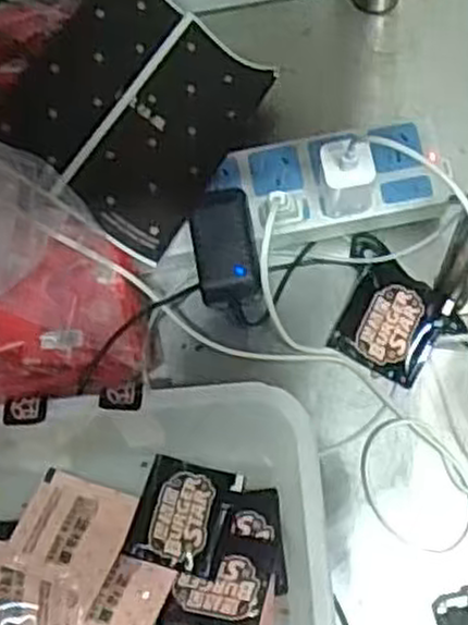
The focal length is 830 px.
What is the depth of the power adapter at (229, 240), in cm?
53.6
